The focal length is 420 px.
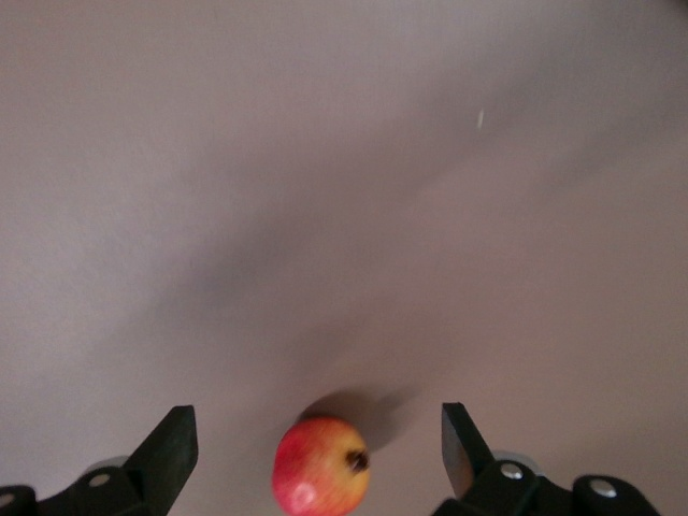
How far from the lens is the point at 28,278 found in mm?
309

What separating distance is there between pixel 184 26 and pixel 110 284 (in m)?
0.19

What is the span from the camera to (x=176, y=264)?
30.3 cm

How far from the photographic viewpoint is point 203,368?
34.0cm

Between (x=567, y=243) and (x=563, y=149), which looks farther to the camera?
(x=567, y=243)

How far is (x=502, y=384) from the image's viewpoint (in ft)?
1.12

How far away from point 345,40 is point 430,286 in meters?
0.17

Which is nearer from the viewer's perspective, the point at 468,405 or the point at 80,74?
the point at 80,74

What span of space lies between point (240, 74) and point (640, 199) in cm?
27.4

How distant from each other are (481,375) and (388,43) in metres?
0.26

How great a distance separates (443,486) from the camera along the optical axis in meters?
0.39

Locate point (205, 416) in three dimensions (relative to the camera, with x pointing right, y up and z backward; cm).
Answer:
(-12.2, -13.7, -36.0)

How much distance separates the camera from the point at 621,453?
368 mm

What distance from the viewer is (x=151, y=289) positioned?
1.023 feet

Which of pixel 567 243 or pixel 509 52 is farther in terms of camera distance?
pixel 567 243

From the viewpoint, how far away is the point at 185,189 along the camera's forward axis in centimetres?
28.1

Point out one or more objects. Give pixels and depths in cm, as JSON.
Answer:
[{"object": "red fruit", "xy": [320, 468], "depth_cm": 30.1}]

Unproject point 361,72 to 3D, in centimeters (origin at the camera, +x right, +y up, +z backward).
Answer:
(0.9, 11.3, -25.0)
